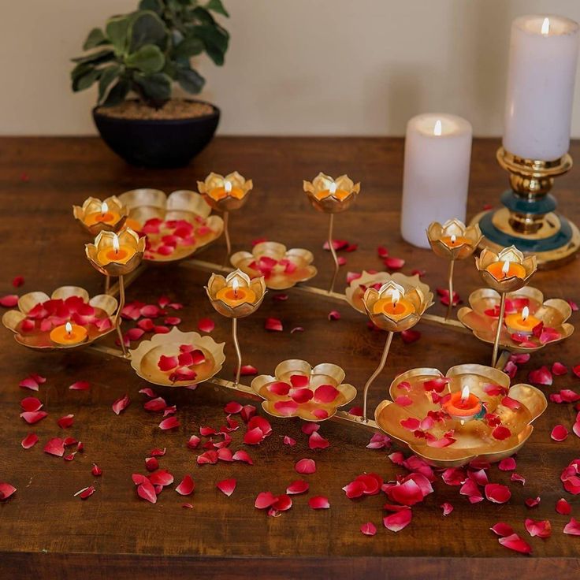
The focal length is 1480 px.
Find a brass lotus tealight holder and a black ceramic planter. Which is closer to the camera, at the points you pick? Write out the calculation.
Brass lotus tealight holder: at (459, 414), depth ≈ 139.0 cm
Black ceramic planter: at (158, 137), depth ≈ 187.9 cm
Compare the depths: 139.0 < 187.9
Closer to the camera: brass lotus tealight holder
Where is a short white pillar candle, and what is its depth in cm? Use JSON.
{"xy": [434, 172], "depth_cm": 170.3}
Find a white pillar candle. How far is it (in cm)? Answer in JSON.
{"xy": [540, 87], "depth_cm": 163.7}
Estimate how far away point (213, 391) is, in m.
1.489
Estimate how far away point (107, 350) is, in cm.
153.9
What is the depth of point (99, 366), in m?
1.529
